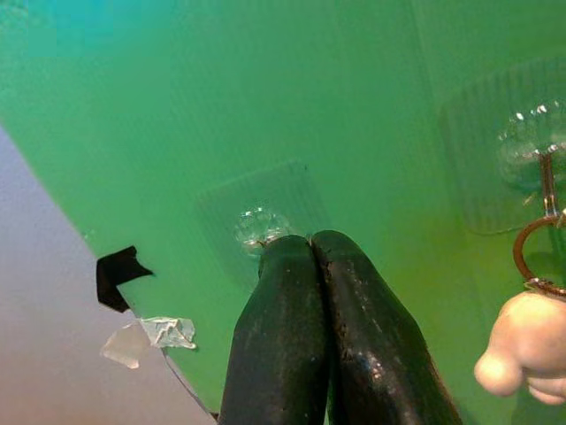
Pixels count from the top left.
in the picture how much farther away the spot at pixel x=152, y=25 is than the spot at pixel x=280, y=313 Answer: 5.4 cm.
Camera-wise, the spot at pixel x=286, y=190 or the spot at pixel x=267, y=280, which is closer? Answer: The spot at pixel x=267, y=280.
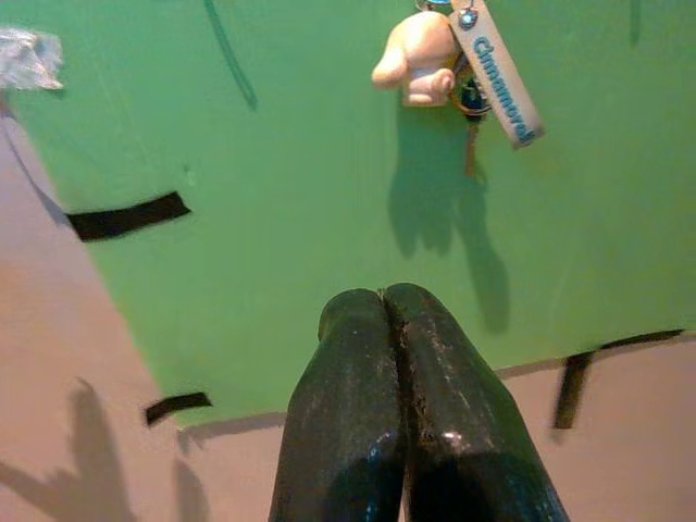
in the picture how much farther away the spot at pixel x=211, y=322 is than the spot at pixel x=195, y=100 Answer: 7.4 cm.
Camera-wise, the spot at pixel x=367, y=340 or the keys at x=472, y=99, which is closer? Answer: The spot at pixel x=367, y=340.
